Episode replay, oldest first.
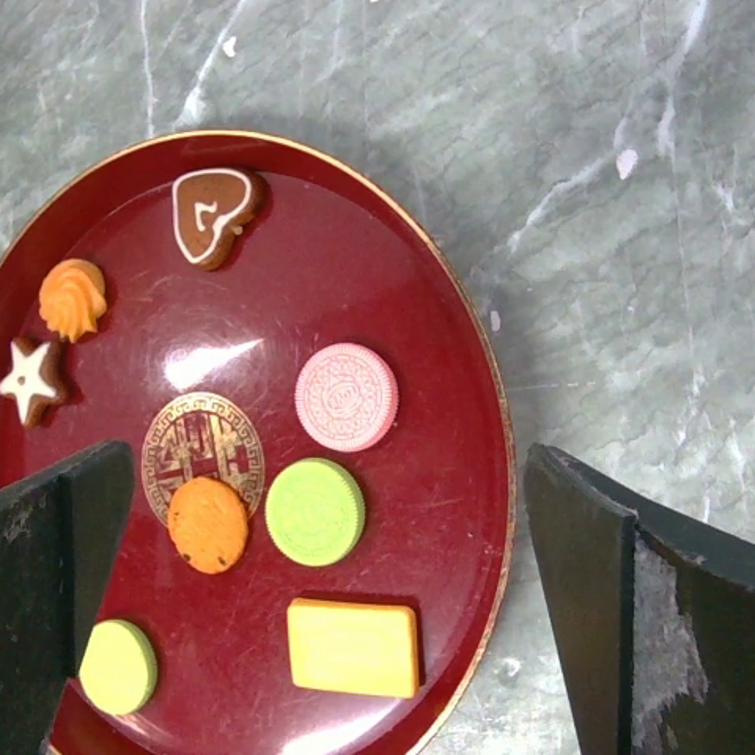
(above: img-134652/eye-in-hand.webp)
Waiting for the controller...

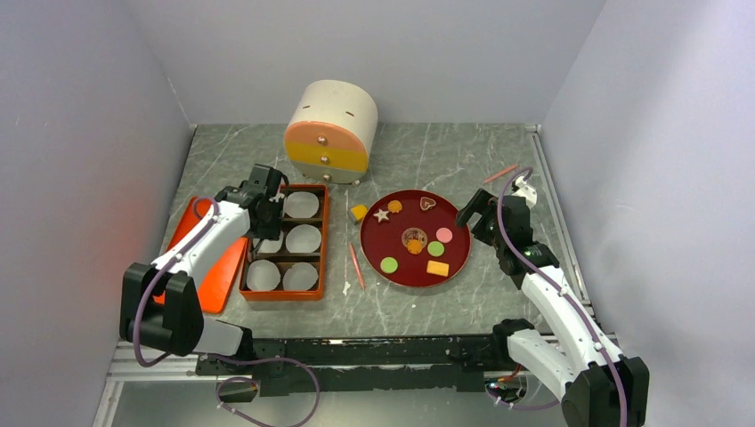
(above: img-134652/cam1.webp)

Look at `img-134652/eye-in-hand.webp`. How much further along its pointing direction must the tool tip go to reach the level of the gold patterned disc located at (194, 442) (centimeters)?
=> Around 10.1 cm.
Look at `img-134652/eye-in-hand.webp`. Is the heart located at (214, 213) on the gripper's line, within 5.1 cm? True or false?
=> False.
